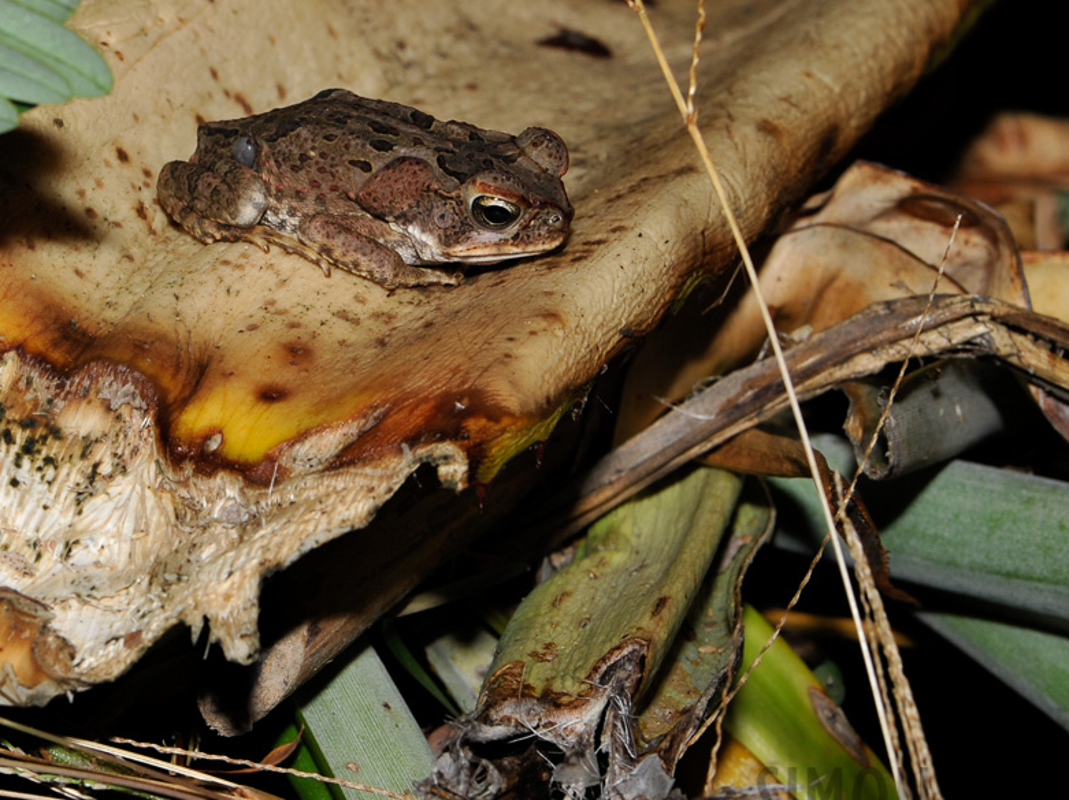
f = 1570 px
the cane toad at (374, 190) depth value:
21.4 cm.
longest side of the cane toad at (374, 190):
5.5 cm.
